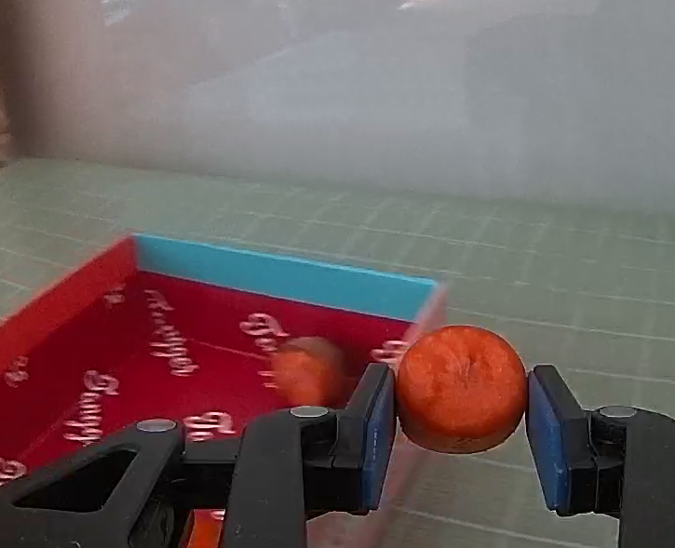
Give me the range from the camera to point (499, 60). Around 0.451 m
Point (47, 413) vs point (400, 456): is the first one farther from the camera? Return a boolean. True
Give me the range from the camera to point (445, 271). Around 0.394 m
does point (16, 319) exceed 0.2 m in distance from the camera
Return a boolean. True
